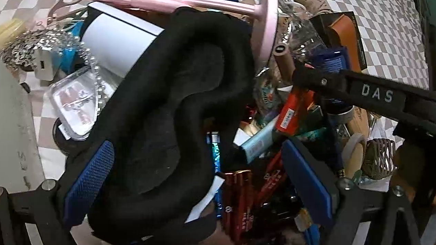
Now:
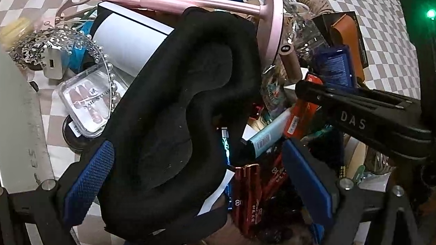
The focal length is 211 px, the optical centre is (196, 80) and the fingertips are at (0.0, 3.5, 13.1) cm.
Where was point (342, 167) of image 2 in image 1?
[340, 169]
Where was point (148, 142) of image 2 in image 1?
[138, 143]
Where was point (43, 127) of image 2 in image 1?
[34, 129]
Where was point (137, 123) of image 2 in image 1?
[125, 124]
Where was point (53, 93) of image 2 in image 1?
[44, 94]
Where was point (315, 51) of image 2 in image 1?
[312, 53]
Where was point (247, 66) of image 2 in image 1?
[241, 66]
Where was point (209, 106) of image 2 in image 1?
[200, 107]
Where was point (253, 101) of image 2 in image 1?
[246, 103]
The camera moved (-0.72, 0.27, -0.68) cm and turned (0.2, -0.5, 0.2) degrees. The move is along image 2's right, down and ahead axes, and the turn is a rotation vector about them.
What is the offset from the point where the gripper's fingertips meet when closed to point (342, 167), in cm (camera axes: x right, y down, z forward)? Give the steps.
In image 1: (340, 169)
Lens distortion: too large to triangulate
Estimated depth ≈ 17.4 cm
Right of the camera ≈ 15.8 cm
Down from the camera ≈ 9.4 cm
Offset = (right, down, depth) − fingertips = (15.8, 9.4, 17.4) − (0.0, 3.5, 13.1) = (15.8, 5.9, 4.3) cm
Would closing now pinch that exact spot? no
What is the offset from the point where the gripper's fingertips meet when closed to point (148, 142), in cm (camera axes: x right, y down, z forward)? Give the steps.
In image 1: (138, 143)
Lens distortion: too large to triangulate
Estimated depth ≈ 13.9 cm
Right of the camera ≈ -3.3 cm
Down from the camera ≈ 4.3 cm
Offset = (right, down, depth) − fingertips = (-3.3, 4.3, 13.9) − (0.0, 3.5, 13.1) = (-3.3, 0.8, 0.8) cm
Would closing now pinch that exact spot? maybe
